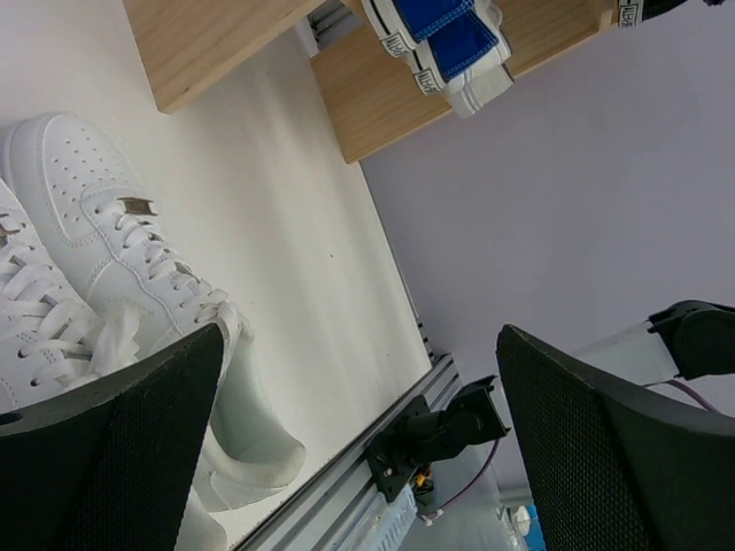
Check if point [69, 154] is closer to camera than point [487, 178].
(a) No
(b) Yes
(b) Yes
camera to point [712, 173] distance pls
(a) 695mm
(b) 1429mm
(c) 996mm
(a) 695mm
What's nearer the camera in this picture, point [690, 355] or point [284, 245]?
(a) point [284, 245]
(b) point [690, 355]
(b) point [690, 355]
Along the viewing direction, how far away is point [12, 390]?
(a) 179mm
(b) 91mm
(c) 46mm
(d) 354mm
(a) 179mm
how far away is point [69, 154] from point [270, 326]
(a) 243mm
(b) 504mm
(a) 243mm
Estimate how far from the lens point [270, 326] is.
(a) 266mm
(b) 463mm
(b) 463mm
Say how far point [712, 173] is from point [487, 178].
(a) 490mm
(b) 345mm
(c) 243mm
(b) 345mm
